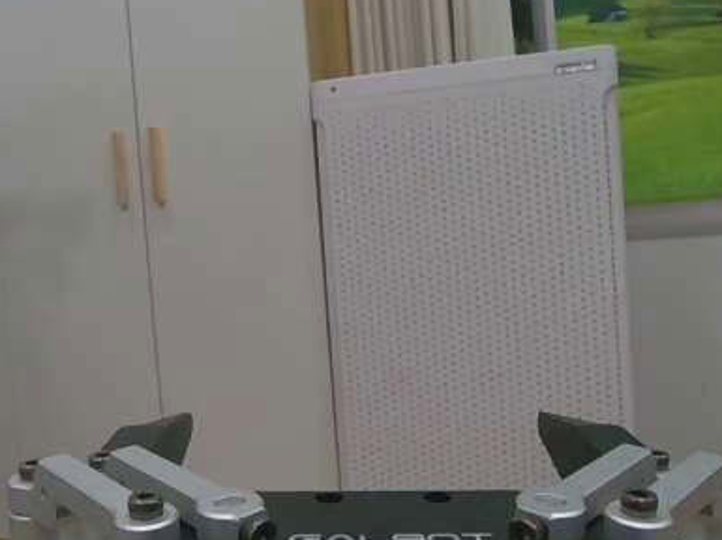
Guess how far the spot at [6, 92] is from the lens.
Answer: Somewhere near 1.60 meters.
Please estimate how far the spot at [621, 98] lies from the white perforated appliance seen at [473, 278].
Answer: 0.72 meters or so.
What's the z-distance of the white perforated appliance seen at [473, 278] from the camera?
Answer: It's 1.35 meters away.
